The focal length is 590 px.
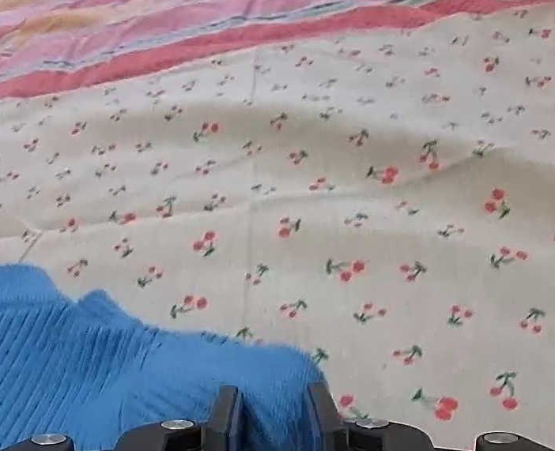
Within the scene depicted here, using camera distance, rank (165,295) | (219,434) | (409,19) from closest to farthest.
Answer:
(219,434)
(165,295)
(409,19)

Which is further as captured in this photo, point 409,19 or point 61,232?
point 409,19

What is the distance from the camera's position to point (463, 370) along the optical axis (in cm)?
23.4

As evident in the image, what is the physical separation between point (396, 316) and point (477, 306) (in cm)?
3.8

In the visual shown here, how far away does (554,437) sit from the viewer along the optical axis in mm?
200

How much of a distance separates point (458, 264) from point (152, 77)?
0.323m

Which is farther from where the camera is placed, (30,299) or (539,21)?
(539,21)

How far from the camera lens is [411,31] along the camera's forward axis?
1.516 ft

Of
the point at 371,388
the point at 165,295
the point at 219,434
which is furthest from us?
the point at 165,295

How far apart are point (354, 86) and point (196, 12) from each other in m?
0.245

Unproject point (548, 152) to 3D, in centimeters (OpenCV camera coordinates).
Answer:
(16.3, -4.6, 32.9)

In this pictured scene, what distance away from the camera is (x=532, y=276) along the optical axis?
0.262 metres

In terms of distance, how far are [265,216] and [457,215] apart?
0.344 ft

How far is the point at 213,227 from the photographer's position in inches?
13.03

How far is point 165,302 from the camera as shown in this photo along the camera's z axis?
0.975ft

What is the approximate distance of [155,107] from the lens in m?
0.431

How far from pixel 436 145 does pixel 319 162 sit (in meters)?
0.073

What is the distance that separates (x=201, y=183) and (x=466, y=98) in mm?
186

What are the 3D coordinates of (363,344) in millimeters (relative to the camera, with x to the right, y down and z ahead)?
(38, 52, 255)

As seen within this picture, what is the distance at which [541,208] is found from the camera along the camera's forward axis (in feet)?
0.963

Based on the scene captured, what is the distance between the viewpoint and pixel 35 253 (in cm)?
34.7

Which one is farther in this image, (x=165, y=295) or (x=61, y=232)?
(x=61, y=232)

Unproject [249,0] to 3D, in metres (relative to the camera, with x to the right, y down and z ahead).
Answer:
(-0.028, -0.227, 0.565)
